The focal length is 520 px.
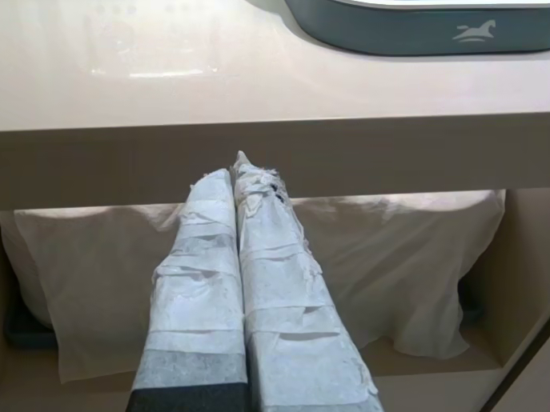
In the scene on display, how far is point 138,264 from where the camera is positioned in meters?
0.709

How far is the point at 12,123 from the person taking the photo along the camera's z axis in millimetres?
431

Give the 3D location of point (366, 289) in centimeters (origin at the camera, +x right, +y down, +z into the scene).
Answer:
(13.6, 12.9, 82.7)

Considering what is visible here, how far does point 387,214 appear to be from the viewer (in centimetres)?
74.3

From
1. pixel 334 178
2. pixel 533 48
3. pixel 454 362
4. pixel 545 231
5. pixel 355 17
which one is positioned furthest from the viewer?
pixel 454 362

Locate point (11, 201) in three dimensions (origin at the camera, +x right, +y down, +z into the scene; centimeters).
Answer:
(-26.4, -0.5, 47.8)

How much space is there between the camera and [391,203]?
747 mm

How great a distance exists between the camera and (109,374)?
0.772m

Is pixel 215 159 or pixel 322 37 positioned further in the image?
pixel 322 37

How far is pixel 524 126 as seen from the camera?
0.530 metres

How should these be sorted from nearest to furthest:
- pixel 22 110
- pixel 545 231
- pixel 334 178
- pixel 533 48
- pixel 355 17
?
1. pixel 22 110
2. pixel 334 178
3. pixel 355 17
4. pixel 533 48
5. pixel 545 231

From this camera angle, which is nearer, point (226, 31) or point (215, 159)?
point (215, 159)

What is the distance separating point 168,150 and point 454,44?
0.343m

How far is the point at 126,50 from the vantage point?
22.03 inches

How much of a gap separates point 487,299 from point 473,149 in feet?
1.458

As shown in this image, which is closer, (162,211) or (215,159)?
(215,159)

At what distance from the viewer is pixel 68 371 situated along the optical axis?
0.762 metres

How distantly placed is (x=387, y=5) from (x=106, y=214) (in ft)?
1.358

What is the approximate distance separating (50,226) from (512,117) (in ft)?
1.767

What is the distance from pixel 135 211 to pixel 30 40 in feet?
0.814

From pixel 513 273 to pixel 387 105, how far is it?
461mm

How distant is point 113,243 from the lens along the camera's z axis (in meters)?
0.679

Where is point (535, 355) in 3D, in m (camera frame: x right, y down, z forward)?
(0.392, 0.230, 0.855)
